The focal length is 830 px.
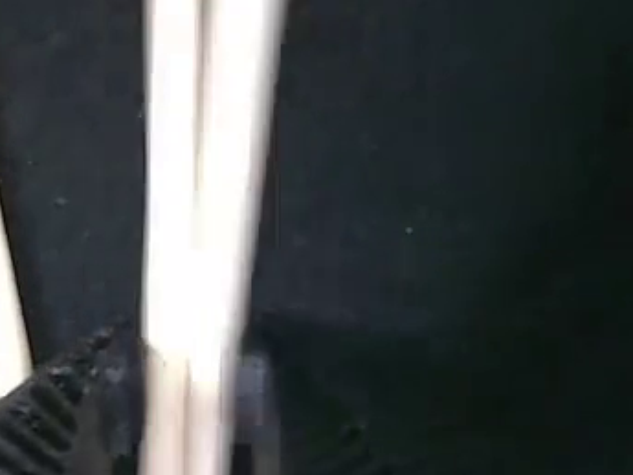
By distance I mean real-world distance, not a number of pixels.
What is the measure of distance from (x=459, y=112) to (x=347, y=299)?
3.1 cm

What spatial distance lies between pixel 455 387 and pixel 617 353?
25 mm

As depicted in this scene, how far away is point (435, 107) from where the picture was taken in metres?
0.117

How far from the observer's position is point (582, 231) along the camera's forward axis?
0.418ft

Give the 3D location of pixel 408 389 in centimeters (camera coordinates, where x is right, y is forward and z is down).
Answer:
(1.4, 13.3, 2.4)

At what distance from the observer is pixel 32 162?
112 millimetres

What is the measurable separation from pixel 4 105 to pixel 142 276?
3.0cm

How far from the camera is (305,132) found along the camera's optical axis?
114mm

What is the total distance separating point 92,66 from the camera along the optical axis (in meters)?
0.110

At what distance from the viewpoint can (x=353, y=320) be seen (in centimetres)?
12.5

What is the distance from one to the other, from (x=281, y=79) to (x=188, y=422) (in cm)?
5.3

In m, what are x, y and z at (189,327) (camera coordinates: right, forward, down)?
(-0.018, 0.119, 0.013)

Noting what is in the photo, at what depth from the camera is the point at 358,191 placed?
11.9 cm

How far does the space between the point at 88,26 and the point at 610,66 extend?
0.071 m

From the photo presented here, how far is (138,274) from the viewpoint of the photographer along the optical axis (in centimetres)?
11.8

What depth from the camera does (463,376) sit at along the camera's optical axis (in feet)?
0.438

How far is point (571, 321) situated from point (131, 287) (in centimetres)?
6.7

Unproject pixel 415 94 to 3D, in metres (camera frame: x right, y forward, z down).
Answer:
(0.013, 0.116, -0.019)
